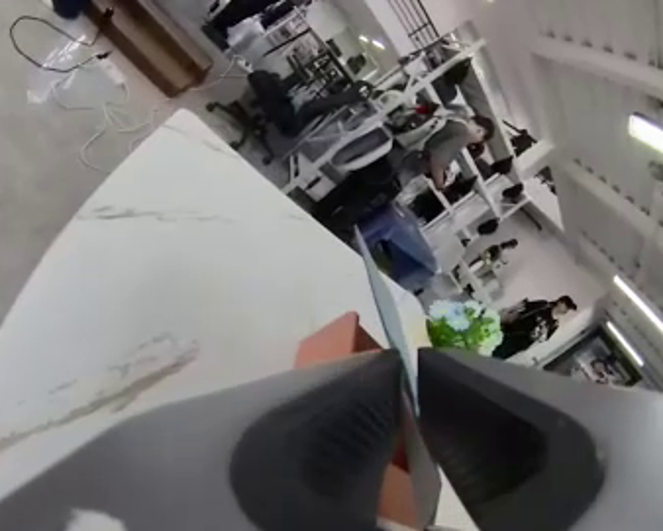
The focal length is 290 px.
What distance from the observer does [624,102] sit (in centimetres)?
153.1

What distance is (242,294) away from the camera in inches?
12.41

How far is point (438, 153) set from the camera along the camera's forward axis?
1.724m

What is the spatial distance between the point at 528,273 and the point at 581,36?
3786 mm

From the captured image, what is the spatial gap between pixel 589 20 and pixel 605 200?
88.79 inches

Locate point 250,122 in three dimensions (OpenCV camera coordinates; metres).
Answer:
(-0.676, -1.091, 2.169)

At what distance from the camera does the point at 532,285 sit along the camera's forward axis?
426.7 cm

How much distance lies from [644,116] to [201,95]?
3.337 m

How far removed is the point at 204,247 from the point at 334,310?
0.685 feet

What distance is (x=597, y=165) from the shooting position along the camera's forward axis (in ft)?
8.466

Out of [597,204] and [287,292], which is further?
[597,204]

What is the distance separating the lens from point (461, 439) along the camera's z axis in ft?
0.268

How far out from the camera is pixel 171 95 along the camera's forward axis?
167.5cm

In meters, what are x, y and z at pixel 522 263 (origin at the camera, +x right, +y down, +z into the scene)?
(3.222, 0.068, 4.405)

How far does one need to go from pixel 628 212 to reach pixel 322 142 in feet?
11.726

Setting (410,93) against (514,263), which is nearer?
(410,93)

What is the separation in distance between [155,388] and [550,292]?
17.660 feet

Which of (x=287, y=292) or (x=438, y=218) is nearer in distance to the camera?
(x=287, y=292)

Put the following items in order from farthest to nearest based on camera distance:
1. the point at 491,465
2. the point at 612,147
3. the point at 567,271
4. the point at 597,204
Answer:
the point at 567,271
the point at 597,204
the point at 612,147
the point at 491,465

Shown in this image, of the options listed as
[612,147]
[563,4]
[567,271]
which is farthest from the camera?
[567,271]

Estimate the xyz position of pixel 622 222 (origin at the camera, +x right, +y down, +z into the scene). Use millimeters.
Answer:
(3757, -404, 2696)

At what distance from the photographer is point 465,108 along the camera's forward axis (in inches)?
84.66

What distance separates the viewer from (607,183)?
260.5cm
